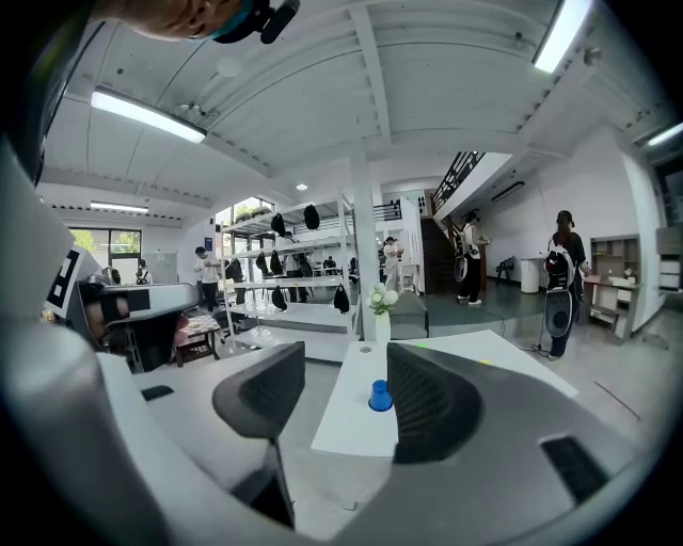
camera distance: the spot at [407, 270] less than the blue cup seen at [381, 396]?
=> No.
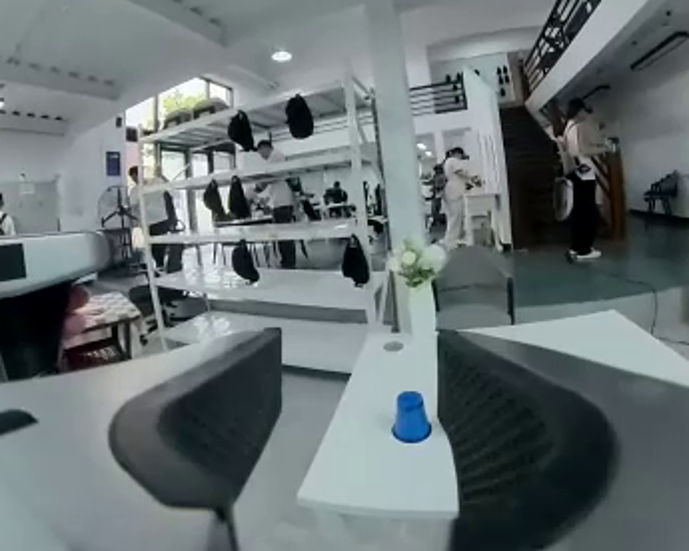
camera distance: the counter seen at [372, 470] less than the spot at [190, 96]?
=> Yes.
